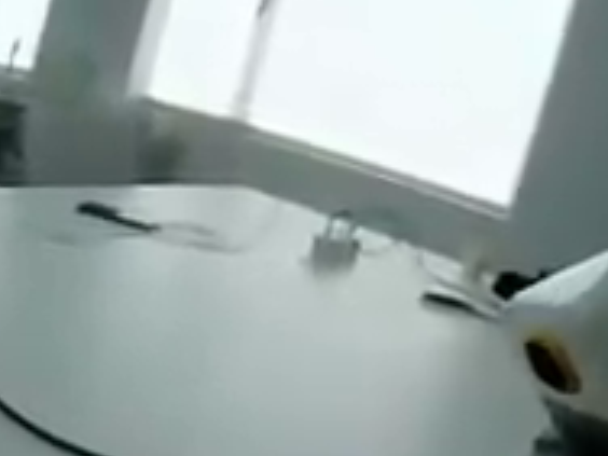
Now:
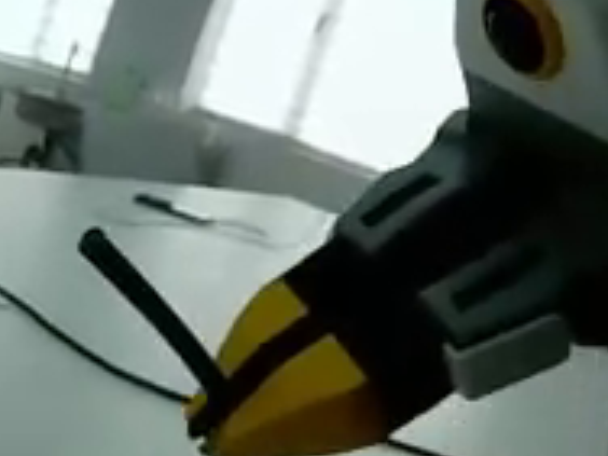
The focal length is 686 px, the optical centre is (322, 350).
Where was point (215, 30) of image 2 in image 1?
[157, 18]
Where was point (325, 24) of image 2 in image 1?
[268, 4]
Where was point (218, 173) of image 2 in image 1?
[166, 165]
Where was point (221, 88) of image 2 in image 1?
[166, 77]
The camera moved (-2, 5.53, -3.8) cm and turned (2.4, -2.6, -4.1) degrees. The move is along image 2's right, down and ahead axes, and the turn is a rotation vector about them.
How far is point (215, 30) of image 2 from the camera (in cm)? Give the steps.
In image 1: (157, 18)
Lens distortion: too large to triangulate
Estimated depth ≈ 295.3 cm
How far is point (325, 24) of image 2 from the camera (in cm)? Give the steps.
In image 1: (268, 4)
Lens distortion: too large to triangulate
Estimated depth ≈ 271.6 cm
